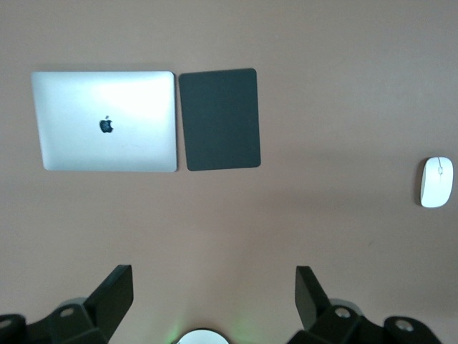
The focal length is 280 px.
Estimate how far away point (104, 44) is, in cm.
56.6
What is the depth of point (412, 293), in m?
0.667
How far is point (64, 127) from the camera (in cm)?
60.0
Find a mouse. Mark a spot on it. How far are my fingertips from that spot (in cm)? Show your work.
Where the fingertips would meet: at (213, 280), depth ≈ 16.4 cm
Mouse: at (436, 181), depth ≈ 58.8 cm
Ahead = object depth − fingertip depth = 58.8 − 16.4 = 42.4 cm
Right of the fingertips ≈ 44.9 cm
Down from the fingertips ≈ -4.8 cm
Distance = √(ahead² + right² + down²) = √(42.4² + 44.9² + (-4.8)²) = 61.9 cm
